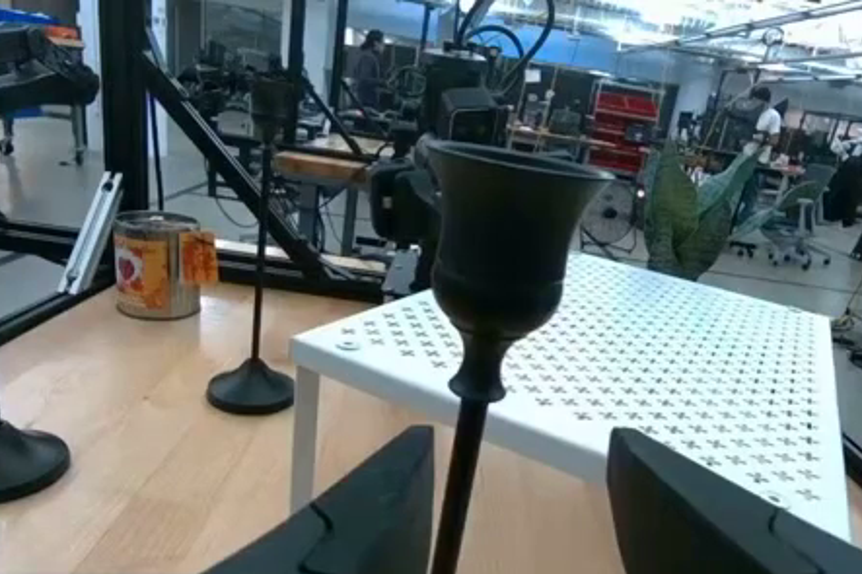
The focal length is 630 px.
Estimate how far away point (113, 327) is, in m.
0.573
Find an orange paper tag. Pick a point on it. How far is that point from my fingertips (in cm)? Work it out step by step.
Where the fingertips would meet: at (531, 455), depth: about 10.9 cm
Orange paper tag: at (197, 242), depth: about 59.5 cm
Forward = object depth - fingertip depth = 59.5 - 10.9 = 48.6 cm
Right of the fingertips: about -26.8 cm
Down from the fingertips: about -11.8 cm
Distance = sqrt(forward^2 + right^2 + down^2) = sqrt(48.6^2 + (-26.8)^2 + (-11.8)^2) = 56.7 cm
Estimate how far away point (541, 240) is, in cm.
9.4
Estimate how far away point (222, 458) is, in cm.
40.9
